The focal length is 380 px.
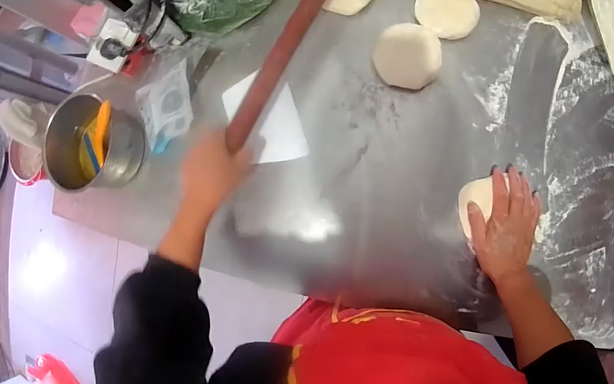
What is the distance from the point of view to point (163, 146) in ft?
1.824

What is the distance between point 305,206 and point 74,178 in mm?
372

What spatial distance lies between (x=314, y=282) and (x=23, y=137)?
0.718m

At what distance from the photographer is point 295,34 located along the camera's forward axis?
45.3 centimetres

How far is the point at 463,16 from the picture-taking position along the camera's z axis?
1.601ft

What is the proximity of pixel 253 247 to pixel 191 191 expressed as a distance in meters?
0.192

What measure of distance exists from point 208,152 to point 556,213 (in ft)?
1.689

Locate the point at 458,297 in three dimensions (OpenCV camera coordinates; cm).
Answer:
(22.8, 15.8, 51.4)

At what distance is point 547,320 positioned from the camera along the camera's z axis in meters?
0.368

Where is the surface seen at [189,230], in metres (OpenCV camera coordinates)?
(-0.126, 0.041, 0.388)

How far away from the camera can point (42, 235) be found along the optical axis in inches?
58.71

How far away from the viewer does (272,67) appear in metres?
0.452

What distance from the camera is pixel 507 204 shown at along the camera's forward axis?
47.4 centimetres

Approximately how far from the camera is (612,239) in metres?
0.472

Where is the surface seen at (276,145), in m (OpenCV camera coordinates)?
(-0.046, -0.069, 0.549)

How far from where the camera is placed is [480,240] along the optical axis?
0.470 m

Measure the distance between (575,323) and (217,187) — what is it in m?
0.598
